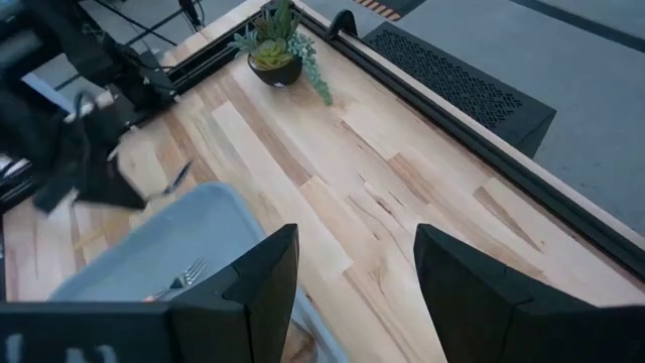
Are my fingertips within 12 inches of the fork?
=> No.
